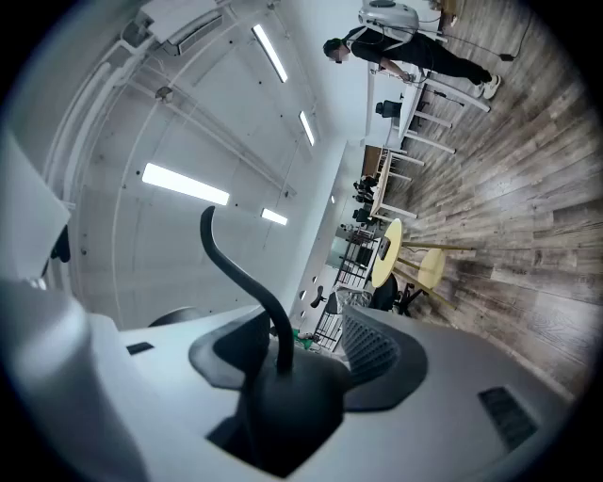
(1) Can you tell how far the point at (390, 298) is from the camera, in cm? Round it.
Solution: 133 cm
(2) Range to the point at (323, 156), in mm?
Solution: 5163 mm
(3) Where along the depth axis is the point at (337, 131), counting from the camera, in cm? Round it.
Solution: 470 cm
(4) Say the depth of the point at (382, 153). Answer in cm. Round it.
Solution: 473 cm
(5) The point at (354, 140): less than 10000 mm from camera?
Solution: yes
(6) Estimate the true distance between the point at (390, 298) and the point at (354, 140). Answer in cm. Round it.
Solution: 595 cm
